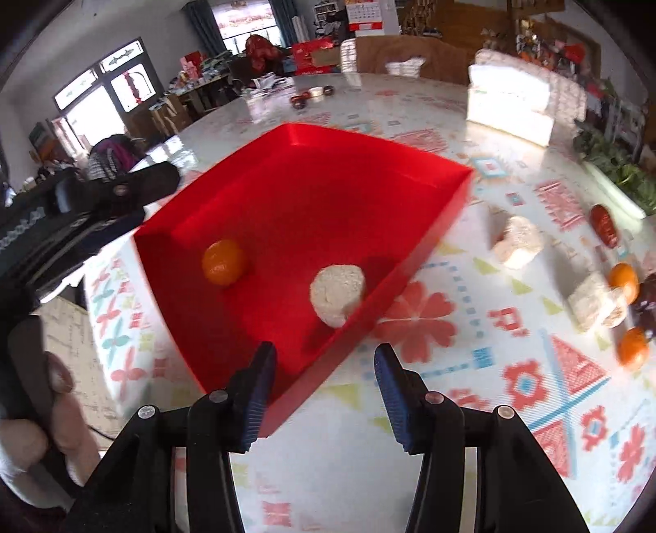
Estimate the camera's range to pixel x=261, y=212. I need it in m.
about 0.22 metres
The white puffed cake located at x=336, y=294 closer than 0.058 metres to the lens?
no
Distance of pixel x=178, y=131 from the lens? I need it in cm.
about 307 centimetres
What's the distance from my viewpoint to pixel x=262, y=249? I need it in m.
about 0.20 metres
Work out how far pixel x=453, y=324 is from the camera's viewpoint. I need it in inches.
about 5 inches
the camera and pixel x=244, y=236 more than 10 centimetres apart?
yes
